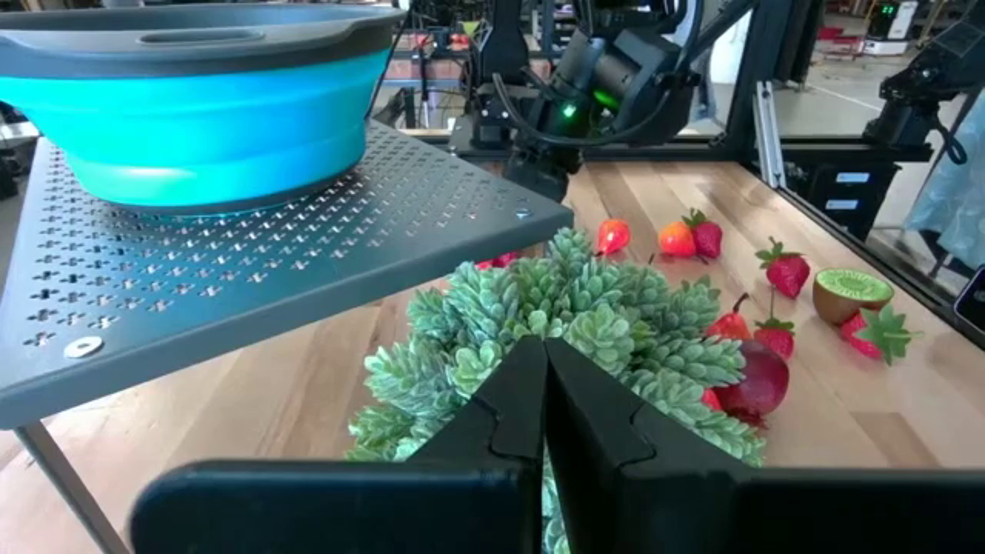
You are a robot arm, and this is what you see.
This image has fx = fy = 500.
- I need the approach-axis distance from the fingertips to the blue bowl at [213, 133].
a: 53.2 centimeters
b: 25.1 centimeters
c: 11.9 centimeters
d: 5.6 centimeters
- c
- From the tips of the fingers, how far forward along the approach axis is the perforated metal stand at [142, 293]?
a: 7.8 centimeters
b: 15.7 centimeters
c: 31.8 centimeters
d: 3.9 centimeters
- a
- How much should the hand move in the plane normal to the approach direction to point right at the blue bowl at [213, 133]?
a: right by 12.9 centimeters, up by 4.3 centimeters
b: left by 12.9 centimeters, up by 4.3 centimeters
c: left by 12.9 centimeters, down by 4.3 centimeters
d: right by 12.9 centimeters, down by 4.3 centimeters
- b
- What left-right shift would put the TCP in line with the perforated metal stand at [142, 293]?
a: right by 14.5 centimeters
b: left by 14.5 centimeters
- b
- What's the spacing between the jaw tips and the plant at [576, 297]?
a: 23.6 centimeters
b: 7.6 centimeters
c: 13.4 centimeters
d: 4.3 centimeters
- b
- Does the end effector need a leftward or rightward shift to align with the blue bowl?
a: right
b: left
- b
